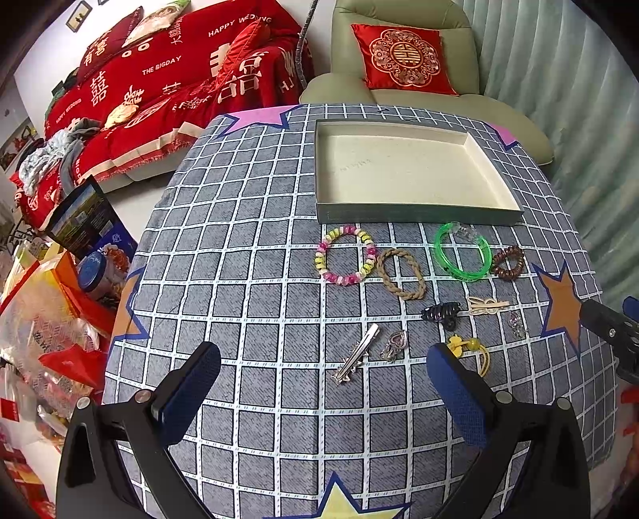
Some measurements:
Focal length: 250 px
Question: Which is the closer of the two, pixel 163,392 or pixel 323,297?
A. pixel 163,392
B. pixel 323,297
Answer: A. pixel 163,392

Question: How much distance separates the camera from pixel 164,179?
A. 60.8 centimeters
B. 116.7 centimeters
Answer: B. 116.7 centimeters

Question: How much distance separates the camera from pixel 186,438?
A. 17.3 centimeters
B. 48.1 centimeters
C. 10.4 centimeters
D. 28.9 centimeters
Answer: A. 17.3 centimeters

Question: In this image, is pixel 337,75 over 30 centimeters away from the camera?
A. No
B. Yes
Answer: B. Yes

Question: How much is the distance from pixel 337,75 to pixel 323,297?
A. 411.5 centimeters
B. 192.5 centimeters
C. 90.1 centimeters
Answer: C. 90.1 centimeters

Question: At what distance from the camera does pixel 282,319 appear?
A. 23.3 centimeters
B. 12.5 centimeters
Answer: A. 23.3 centimeters

